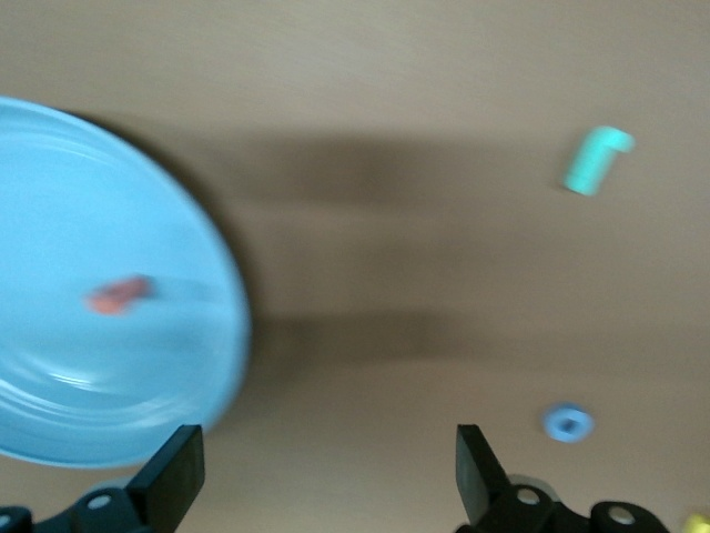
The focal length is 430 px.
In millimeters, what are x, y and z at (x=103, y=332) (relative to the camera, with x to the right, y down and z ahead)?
(-142, 34, 238)

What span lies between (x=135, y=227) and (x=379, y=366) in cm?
15.3

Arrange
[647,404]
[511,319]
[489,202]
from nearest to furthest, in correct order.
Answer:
[489,202]
[511,319]
[647,404]

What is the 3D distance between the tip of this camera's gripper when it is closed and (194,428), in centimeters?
5.0

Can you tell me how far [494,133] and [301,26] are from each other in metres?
0.103

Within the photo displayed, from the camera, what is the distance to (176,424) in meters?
0.245

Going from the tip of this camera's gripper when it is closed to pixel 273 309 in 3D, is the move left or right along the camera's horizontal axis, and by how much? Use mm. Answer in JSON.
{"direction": "left", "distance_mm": 37}

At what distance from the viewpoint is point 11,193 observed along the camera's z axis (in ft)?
0.684

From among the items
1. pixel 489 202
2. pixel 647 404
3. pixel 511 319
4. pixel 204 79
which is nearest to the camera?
pixel 204 79

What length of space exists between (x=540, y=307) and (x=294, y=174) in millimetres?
154

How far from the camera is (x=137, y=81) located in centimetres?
19.7

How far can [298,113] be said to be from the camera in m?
0.204

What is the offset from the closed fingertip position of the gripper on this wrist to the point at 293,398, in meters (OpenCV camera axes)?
(-0.030, 0.015, 0.099)

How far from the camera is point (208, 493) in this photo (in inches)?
11.48

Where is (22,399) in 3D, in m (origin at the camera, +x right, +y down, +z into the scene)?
(-0.195, 0.074, 0.248)

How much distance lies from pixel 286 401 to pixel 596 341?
0.189m

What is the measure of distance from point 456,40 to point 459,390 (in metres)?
0.192

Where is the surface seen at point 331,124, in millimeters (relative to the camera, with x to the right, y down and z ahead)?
(-13, -70, 206)

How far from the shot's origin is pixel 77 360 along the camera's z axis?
24.4cm

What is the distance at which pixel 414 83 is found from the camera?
20.0 centimetres

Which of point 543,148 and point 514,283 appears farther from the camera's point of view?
point 514,283

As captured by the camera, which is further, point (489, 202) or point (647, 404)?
point (647, 404)

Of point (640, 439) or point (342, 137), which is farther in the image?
point (640, 439)

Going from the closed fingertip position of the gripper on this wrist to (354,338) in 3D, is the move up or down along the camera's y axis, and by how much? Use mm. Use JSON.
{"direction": "up", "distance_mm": 24}

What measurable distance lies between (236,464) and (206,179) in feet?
0.612

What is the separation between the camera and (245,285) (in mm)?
235

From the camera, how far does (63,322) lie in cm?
23.5
